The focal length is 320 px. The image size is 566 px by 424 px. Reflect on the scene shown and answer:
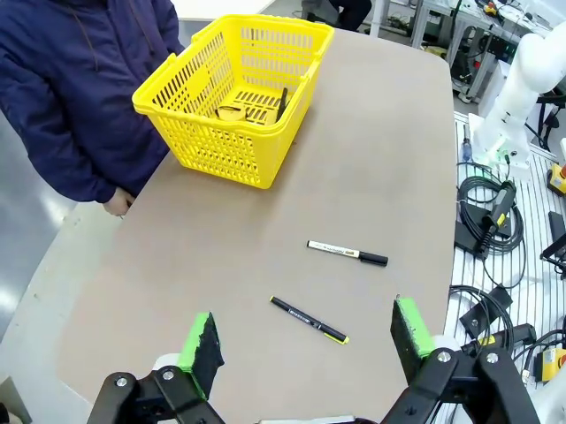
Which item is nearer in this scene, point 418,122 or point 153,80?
point 153,80

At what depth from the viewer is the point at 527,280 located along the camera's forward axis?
0.636 meters

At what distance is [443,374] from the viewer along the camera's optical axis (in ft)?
0.264

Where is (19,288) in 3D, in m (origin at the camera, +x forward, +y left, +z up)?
(1.352, 1.498, -0.420)

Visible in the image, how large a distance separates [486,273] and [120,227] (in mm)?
783

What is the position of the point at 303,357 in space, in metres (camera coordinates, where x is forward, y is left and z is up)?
(0.438, -0.032, -0.209)

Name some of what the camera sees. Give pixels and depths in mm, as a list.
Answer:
- basket [232, 94]: 721 mm

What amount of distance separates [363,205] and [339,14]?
7.881ft

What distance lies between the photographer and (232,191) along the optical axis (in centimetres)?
58.9

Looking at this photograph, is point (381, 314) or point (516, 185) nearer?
point (381, 314)

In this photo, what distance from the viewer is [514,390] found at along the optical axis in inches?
2.62

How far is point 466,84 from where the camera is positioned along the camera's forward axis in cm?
207.8

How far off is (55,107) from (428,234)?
2.538 ft

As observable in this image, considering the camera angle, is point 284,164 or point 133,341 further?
point 284,164

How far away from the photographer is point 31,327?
1241mm

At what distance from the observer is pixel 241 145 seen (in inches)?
18.13

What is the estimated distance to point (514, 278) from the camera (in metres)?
0.641

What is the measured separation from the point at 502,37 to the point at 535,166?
1643mm
